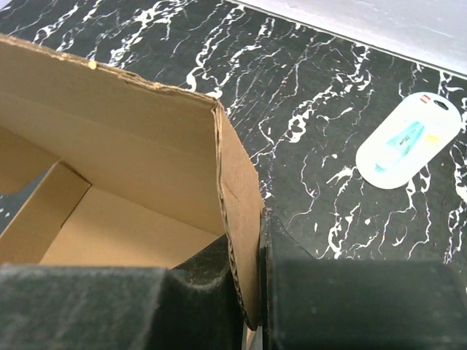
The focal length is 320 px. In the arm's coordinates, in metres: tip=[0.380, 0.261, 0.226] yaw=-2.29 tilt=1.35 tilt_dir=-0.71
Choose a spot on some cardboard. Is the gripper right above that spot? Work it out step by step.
Cardboard: pixel (149, 224)
Going straight down, the gripper lands at: (256, 215)
Error right in the picture ~ -0.138 m
Error up in the picture ~ 0.062 m (measured in the arm's xy plane; from this camera angle, the point appears below the landing spot)
Picture right, in the arm's axes = (cos(yaw), sin(yaw)) = (cos(-2.29), sin(-2.29)) = (-0.659, -0.752)
Picture up, in the arm's axes = (-sin(yaw), cos(yaw)) = (0.752, -0.659)
Move = error right * picture right + error up * picture up = -0.138 * (-0.659, -0.752) + 0.062 * (0.752, -0.659) = (0.138, 0.063) m
New position = tip + move = (0.380, 0.261) + (0.138, 0.063) = (0.518, 0.324) m
Distance to move = sqrt(0.138**2 + 0.063**2) = 0.152 m
Lined up (within 0.02 m)? 0.152 >= 0.02, so no
